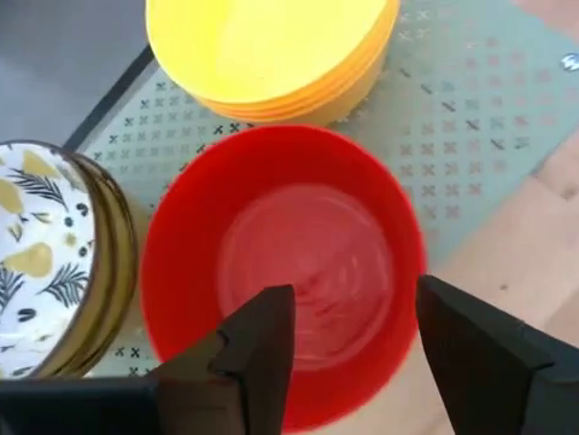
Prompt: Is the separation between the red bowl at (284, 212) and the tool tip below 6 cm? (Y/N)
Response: N

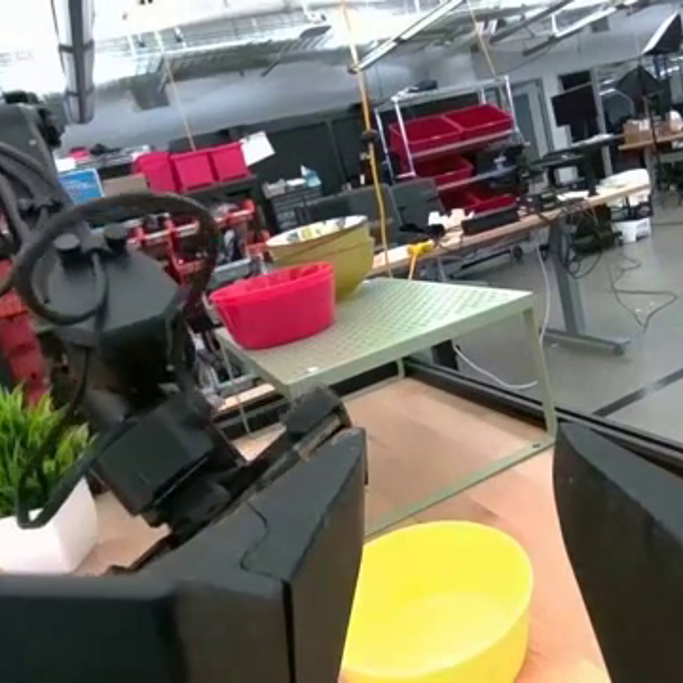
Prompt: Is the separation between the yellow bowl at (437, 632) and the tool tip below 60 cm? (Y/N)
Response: Y

